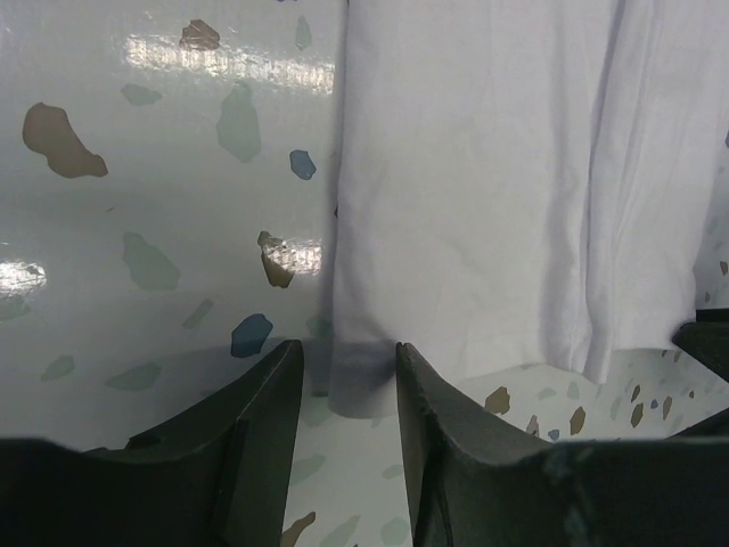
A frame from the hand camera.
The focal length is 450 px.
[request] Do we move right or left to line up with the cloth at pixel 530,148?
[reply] Right
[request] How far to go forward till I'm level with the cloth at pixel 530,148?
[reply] About 80 millimetres
